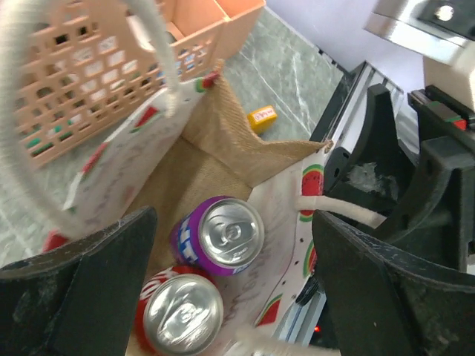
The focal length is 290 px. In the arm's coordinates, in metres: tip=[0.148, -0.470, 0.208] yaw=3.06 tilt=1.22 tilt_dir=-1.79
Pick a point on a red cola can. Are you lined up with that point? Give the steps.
Red cola can: at (180, 271)
Going straight down, the gripper lands at: (203, 236)
Error right in the picture ≈ -0.015 m
Error up in the picture ≈ -0.025 m
Picture right, in the arm's axes = (cos(yaw), sin(yaw)) = (cos(3.06), sin(3.06)) = (-0.997, 0.082)
Picture up, in the arm's axes = (-sin(yaw), cos(yaw)) = (-0.082, -0.997)
Move = error right · picture right + error up · picture up = -0.015 · (-0.997, 0.082) + (-0.025) · (-0.082, -0.997) = (0.017, 0.024) m
New position = tip + move = (0.148, -0.470) + (0.017, 0.024) = (0.165, -0.446) m
Distance to move = √(0.017² + 0.024²) = 0.029 m
Lined up (within 0.02 m)? 0.029 ≥ 0.02, so no
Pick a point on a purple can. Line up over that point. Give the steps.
Purple can: at (218, 237)
Going straight down, the gripper lands at: (203, 236)
Error right in the picture ≈ 0.011 m
Error up in the picture ≈ 0.000 m
Picture right, in the arm's axes = (cos(yaw), sin(yaw)) = (cos(3.06), sin(3.06)) = (-0.997, 0.082)
Picture up, in the arm's axes = (-sin(yaw), cos(yaw)) = (-0.082, -0.997)
Move = error right · picture right + error up · picture up = 0.011 · (-0.997, 0.082) + 0.000 · (-0.082, -0.997) = (-0.011, 0.001) m
New position = tip + move = (0.148, -0.470) + (-0.011, 0.001) = (0.137, -0.469) m
Distance to move = √((-0.011)² + 0.001²) = 0.011 m
Lined up already (within 0.02 m)? 0.011 < 0.02, so yes
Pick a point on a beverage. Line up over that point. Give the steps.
Beverage: at (179, 317)
Going straight down, the gripper lands at: (203, 236)
Error right in the picture ≈ -0.015 m
Error up in the picture ≈ -0.055 m
Picture right, in the arm's axes = (cos(yaw), sin(yaw)) = (cos(3.06), sin(3.06)) = (-0.997, 0.082)
Picture up, in the arm's axes = (-sin(yaw), cos(yaw)) = (-0.082, -0.997)
Move = error right · picture right + error up · picture up = -0.015 · (-0.997, 0.082) + (-0.055) · (-0.082, -0.997) = (0.019, 0.054) m
New position = tip + move = (0.148, -0.470) + (0.019, 0.054) = (0.167, -0.416) m
Distance to move = √(0.019² + 0.054²) = 0.057 m
Lined up already (within 0.02 m)? 0.057 ≥ 0.02, so no
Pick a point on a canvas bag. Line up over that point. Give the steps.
Canvas bag: at (188, 148)
Going straight down, the gripper lands at: (203, 236)
Error right in the picture ≈ 0.001 m
Error up in the picture ≈ 0.118 m
Picture right, in the arm's axes = (cos(yaw), sin(yaw)) = (cos(3.06), sin(3.06)) = (-0.997, 0.082)
Picture up, in the arm's axes = (-sin(yaw), cos(yaw)) = (-0.082, -0.997)
Move = error right · picture right + error up · picture up = 0.001 · (-0.997, 0.082) + 0.118 · (-0.082, -0.997) = (-0.011, -0.118) m
New position = tip + move = (0.148, -0.470) + (-0.011, -0.118) = (0.137, -0.588) m
Distance to move = √((-0.011)² + (-0.118)²) = 0.119 m
Lined up already (within 0.02 m)? 0.119 ≥ 0.02, so no
